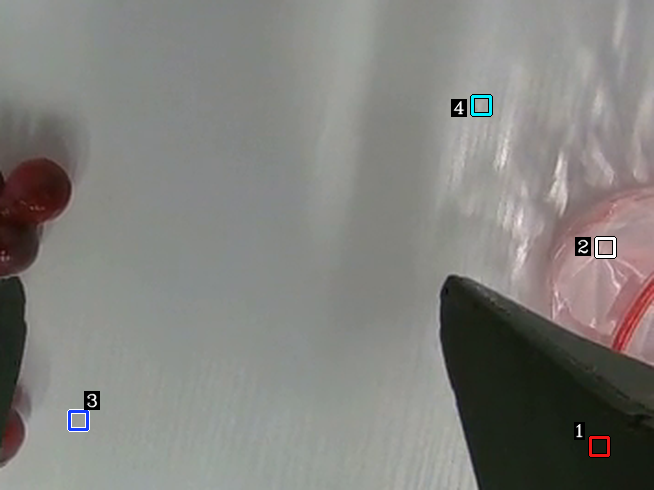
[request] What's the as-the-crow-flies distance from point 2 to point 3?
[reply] 7.0 in
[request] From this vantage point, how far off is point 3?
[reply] 9.6 in
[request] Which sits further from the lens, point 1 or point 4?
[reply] point 4
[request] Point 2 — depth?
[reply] 8.7 in
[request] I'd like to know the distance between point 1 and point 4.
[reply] 5.7 in
